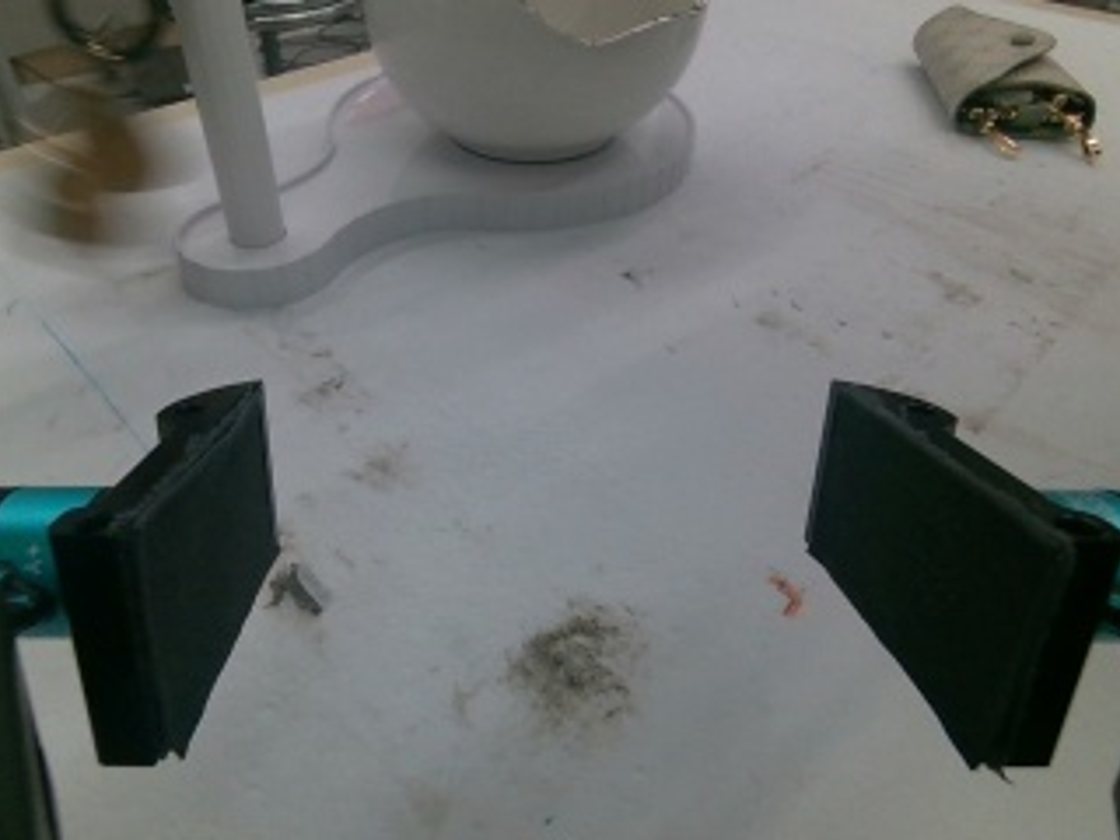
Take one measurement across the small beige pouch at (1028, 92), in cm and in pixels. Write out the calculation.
Physical span ≈ 8.7 cm
Edge pixels: (922, 61), (1093, 112)
Span in the image = √((1093 - 922)² + (112 - 61)²) = 178 px
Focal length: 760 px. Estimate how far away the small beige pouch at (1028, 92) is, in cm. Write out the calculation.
Depth = focal length × physical span / span in the image = 760 × 8.7 / 178 = 37.1 cm
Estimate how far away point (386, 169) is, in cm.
31.5
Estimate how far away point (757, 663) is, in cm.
16.5
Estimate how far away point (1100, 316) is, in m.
0.26
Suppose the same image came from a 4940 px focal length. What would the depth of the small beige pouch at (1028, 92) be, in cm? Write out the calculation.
Depth = focal length × physical span / span in the image = 4940 × 8.7 / 178 = 241.4 cm
